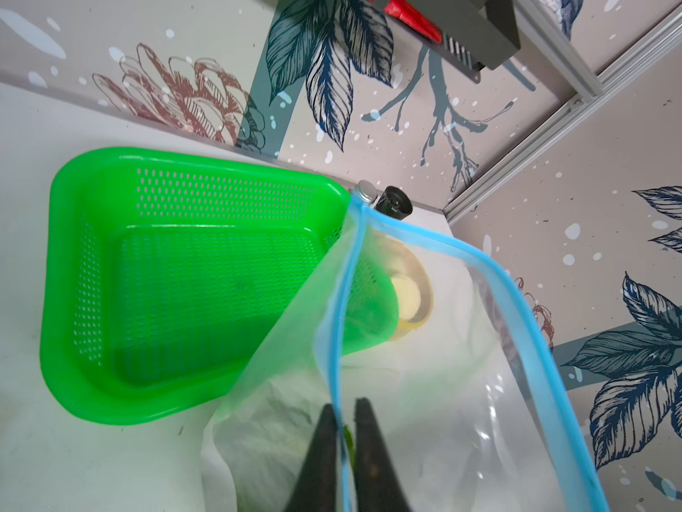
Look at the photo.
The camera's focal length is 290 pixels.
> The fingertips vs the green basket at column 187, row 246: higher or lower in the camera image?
lower
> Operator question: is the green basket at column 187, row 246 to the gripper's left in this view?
yes
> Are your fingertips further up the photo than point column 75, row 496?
yes
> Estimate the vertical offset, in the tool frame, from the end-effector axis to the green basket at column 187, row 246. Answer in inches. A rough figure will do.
3in down
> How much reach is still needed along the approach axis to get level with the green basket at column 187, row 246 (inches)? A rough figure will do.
~12in
